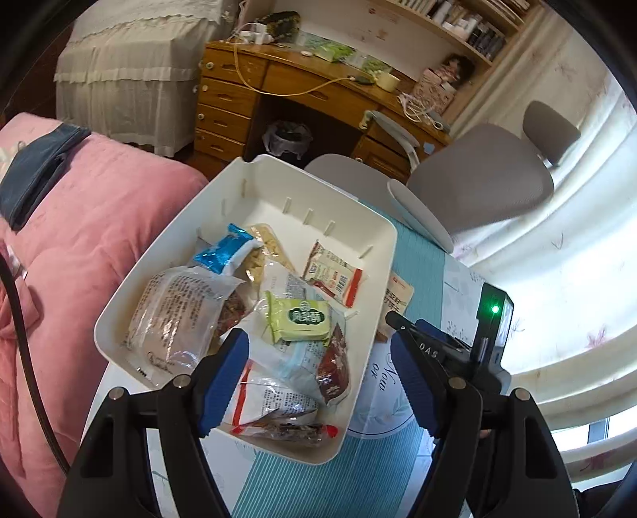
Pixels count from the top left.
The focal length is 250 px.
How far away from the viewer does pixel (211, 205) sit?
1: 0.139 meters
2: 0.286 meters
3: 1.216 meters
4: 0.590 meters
2: 0.286 meters
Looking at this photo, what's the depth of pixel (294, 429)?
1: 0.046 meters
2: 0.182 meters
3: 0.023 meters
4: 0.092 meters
2: 0.182 meters
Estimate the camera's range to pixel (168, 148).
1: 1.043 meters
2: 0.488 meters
1: 1.043 meters
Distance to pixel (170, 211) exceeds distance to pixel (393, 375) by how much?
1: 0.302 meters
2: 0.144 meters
2: 0.144 meters
